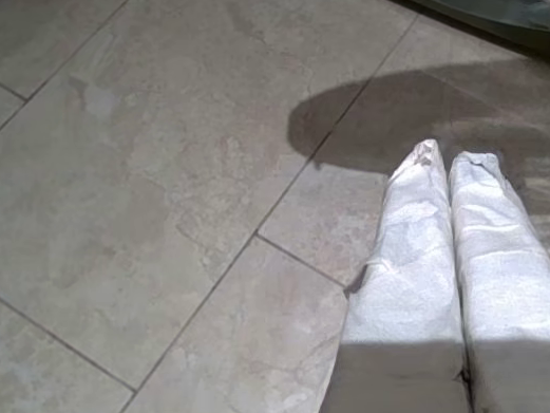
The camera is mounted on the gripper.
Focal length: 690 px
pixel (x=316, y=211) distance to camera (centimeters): 78.6
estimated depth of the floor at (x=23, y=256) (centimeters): 80.6
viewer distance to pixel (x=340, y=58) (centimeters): 87.2
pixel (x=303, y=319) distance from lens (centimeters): 73.4
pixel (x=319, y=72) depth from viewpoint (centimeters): 86.6
